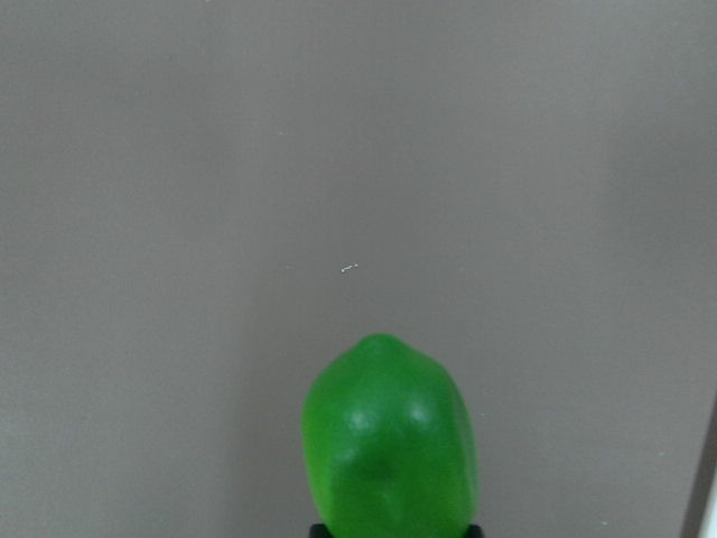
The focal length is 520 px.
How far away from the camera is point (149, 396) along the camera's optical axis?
345 mm

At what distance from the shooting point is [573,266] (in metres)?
0.343

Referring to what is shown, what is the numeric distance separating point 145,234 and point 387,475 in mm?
237

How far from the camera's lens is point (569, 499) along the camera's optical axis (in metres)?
0.358

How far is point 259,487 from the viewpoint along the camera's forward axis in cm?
35.3

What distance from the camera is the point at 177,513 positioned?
13.89 inches

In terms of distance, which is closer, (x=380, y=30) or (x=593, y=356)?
(x=380, y=30)

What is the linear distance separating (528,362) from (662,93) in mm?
193

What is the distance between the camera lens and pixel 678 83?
33.2 cm

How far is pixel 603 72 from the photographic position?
33.0 centimetres

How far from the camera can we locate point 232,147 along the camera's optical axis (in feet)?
1.082

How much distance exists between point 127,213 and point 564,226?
28.2cm

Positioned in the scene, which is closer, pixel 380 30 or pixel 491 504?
pixel 380 30

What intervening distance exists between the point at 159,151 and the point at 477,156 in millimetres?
202

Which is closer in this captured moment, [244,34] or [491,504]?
[244,34]

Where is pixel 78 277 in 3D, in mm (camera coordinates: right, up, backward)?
(-181, -3, -336)

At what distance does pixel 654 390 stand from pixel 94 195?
391 millimetres

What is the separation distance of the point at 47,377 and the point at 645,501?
0.414 metres

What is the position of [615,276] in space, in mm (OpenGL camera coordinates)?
(169, -3, -344)

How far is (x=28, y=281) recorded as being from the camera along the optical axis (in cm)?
33.5

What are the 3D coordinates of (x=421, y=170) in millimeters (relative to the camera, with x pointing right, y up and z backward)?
(40, 65, -334)
